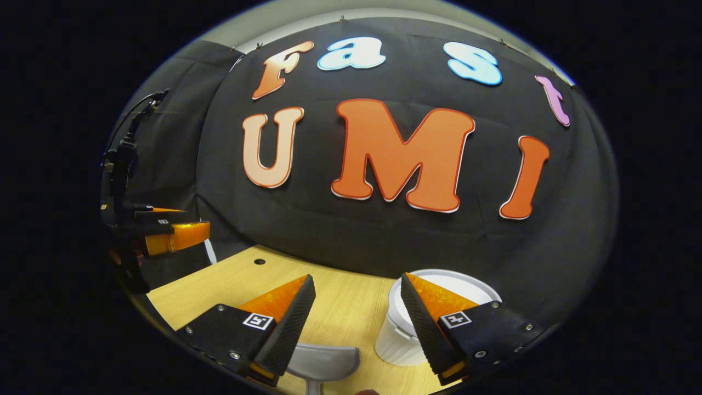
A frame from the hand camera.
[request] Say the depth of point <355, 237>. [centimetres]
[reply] around 55.6 cm
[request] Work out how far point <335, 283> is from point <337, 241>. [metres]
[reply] around 0.170 m
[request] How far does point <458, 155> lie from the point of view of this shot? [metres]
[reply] around 0.388 m
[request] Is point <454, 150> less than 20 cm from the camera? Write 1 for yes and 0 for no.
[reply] 0
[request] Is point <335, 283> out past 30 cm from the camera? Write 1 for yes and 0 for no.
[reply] 1
